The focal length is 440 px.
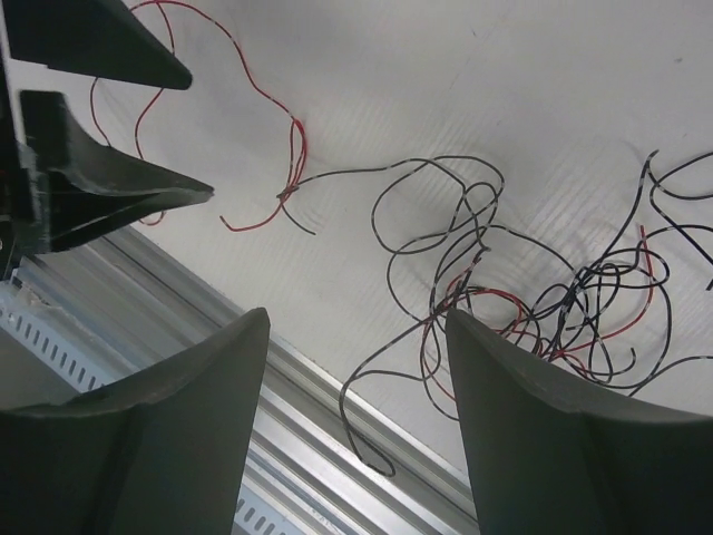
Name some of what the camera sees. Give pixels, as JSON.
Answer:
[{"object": "cables", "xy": [557, 302]}]

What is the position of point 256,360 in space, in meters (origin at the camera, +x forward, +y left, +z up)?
(0.134, 0.032, -0.029)

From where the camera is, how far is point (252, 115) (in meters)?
0.285

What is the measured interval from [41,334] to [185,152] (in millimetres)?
227

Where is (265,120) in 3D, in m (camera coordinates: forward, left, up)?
(0.283, 0.063, 0.096)

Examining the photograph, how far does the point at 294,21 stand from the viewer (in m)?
0.266

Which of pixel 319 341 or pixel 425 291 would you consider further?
pixel 319 341

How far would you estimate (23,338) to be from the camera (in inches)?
15.16

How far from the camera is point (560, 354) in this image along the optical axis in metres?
0.263

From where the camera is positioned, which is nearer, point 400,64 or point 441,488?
point 400,64

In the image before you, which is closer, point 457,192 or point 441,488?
point 457,192

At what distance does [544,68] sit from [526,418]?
21.9cm

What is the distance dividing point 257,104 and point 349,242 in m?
0.108

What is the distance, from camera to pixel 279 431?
0.327 metres

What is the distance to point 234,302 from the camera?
31.7cm

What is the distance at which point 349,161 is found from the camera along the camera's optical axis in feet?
0.899

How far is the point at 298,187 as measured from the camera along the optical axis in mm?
286

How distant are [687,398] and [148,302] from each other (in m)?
0.372
